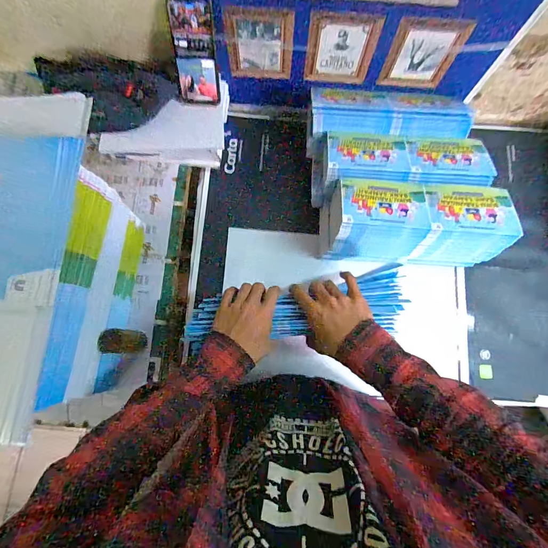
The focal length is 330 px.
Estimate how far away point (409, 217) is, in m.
0.583
